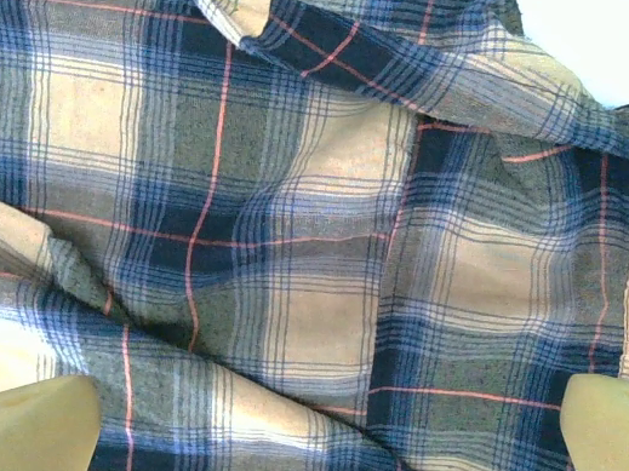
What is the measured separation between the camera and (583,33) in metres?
0.212

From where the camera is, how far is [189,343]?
0.246m

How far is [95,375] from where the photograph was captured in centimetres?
24.8

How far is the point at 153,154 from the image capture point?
0.234 metres

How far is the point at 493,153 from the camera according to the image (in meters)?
0.221

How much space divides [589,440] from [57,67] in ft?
0.835

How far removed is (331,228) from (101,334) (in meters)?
0.123

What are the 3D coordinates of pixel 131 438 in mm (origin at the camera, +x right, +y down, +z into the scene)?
(-95, 106, 252)

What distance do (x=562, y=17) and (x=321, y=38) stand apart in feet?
0.372

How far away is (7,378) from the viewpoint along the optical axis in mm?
254

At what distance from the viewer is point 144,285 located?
243 mm

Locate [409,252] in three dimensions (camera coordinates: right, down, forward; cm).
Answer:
(4.6, 0.8, 23.3)

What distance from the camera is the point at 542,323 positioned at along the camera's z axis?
0.235 meters

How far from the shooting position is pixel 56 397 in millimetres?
83

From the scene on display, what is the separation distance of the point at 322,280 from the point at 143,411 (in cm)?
11.6

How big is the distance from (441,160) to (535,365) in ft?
0.372

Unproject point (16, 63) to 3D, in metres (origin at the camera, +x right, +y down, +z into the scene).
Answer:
(-0.145, -0.084, 0.231)

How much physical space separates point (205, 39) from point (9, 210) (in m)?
0.129
